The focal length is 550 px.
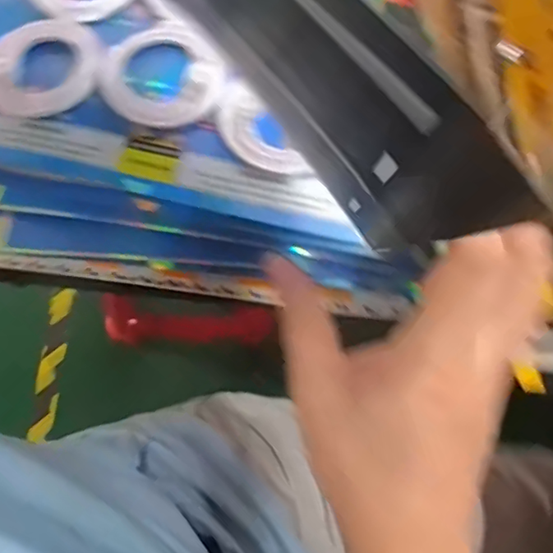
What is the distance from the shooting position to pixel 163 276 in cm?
63.2

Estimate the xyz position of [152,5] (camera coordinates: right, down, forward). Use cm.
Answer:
(-14.7, -32.1, 60.6)

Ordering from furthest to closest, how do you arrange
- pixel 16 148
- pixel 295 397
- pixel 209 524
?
pixel 16 148, pixel 209 524, pixel 295 397

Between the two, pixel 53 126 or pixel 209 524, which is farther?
pixel 53 126

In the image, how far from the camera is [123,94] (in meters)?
0.562

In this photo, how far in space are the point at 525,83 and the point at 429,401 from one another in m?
0.293

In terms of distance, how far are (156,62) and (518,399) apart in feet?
1.819

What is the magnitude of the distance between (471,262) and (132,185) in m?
0.407

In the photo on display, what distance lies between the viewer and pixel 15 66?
552 mm

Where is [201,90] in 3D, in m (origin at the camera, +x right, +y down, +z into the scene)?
(-0.082, -0.201, 0.570)

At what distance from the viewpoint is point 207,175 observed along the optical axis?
55.8 centimetres

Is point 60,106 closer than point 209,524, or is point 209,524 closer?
point 209,524

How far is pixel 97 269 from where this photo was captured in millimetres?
626

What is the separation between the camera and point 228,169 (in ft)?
1.844

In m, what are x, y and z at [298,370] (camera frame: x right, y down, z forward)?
(0.008, 0.042, 0.262)

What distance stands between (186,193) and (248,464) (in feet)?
0.890

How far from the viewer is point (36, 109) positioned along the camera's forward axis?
21.12 inches

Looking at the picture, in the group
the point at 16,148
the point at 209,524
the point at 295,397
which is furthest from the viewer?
the point at 16,148

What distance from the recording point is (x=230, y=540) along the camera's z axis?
1.467 ft

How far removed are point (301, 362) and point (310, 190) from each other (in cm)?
32.4

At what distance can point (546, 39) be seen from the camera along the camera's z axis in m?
0.408

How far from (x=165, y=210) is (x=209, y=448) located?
239 mm

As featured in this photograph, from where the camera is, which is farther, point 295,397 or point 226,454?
point 226,454
